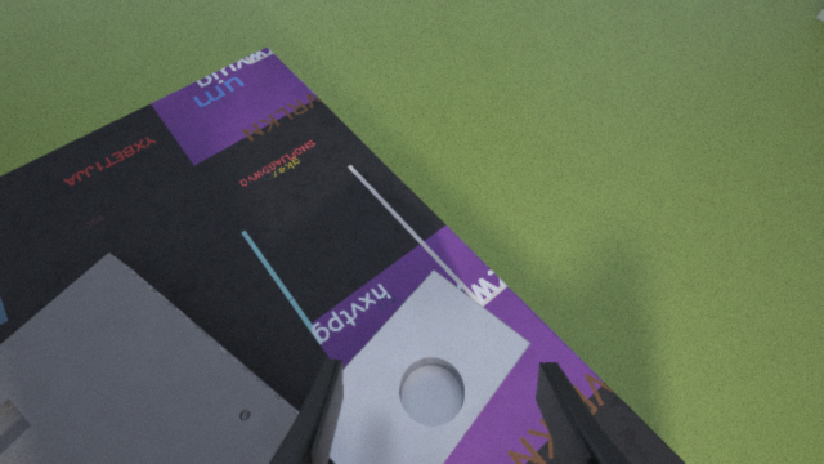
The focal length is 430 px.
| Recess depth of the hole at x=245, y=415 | 0.3 cm |
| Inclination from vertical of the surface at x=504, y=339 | 90° |
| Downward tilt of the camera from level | 60° |
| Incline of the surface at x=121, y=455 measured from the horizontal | 0° |
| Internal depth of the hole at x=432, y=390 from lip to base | 1.7 cm |
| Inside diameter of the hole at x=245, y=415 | 0.6 cm |
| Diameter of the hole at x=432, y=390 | 3.2 cm |
